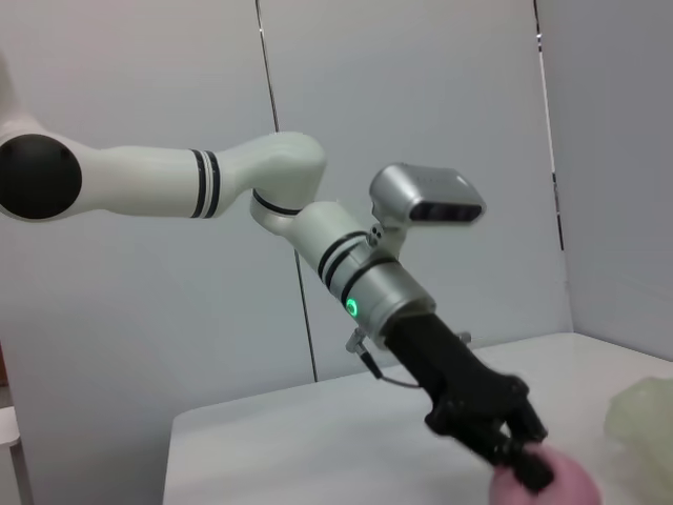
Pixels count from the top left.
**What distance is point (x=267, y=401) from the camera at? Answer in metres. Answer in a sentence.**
I'd say 0.866 m.

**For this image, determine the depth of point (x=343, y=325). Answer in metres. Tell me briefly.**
Maybe 0.941 m.

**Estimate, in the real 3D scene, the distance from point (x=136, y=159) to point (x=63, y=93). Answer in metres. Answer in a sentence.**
That's roughly 0.436 m.

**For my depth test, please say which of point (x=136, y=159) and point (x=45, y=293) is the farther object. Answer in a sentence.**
It's point (x=45, y=293).

